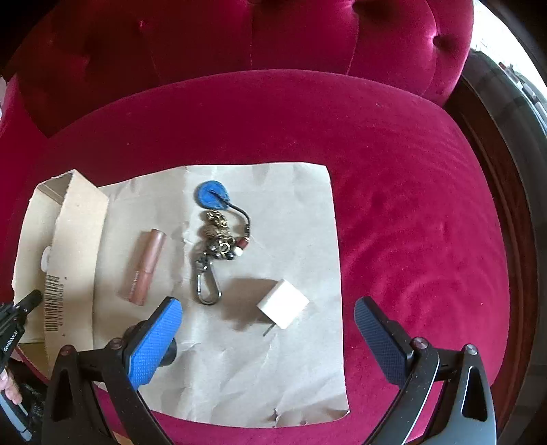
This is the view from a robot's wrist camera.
<question>Which object has the greater depth, the point at column 389, row 340 or the point at column 203, row 168? Answer in a sentence.</question>
<answer>Of the point at column 389, row 340 and the point at column 203, row 168, the camera is farther from the point at column 203, row 168.</answer>
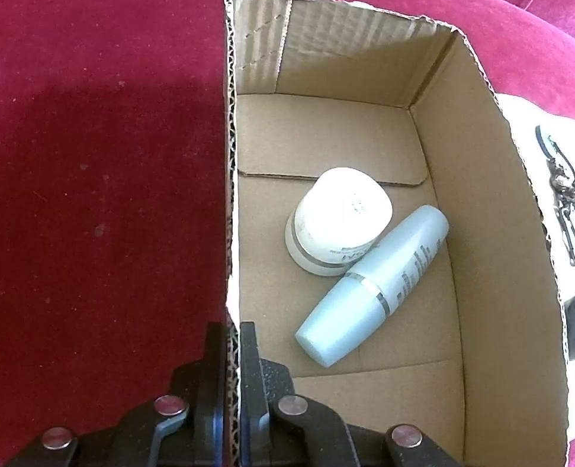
<question>Which object has the greater depth, the point at column 395, row 225 or the point at column 135, row 430? Answer in a sentence.</question>
<answer>Of the point at column 395, row 225 and the point at column 135, row 430, the camera is farther from the point at column 395, row 225.</answer>
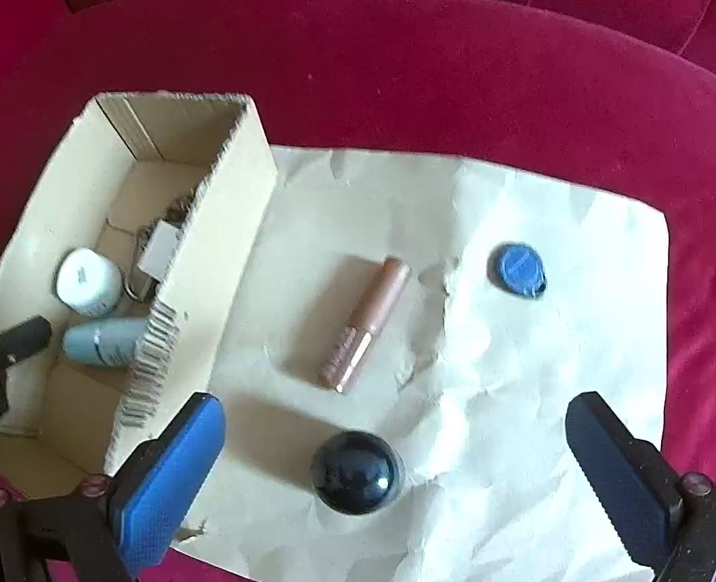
<question>Which object has the greater depth, the point at column 373, row 2 or the point at column 546, row 276? Answer in a sentence.</question>
<answer>Of the point at column 373, row 2 and the point at column 546, row 276, the camera is farther from the point at column 373, row 2.</answer>
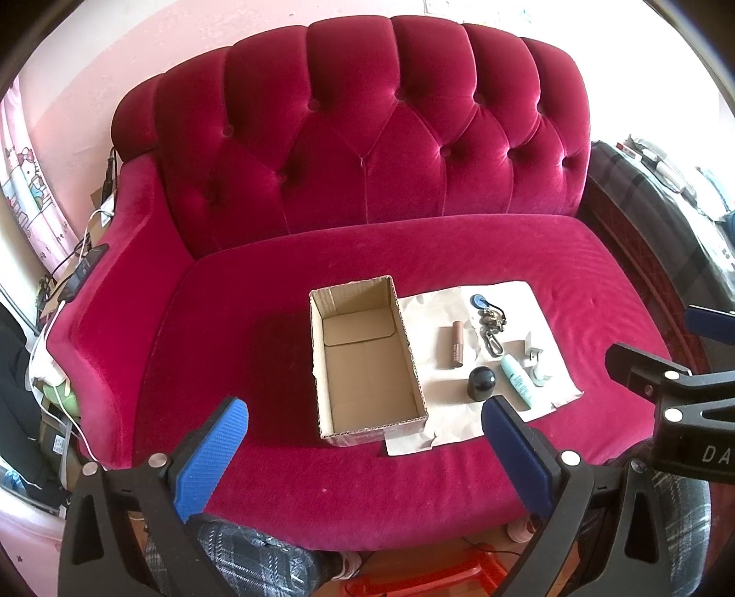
<question>Which object has the greater depth, the point at column 425, row 252 or the point at column 283, row 327? Answer in a sentence.</question>
<answer>Of the point at column 425, row 252 and the point at column 283, row 327, the camera is farther from the point at column 425, row 252.</answer>
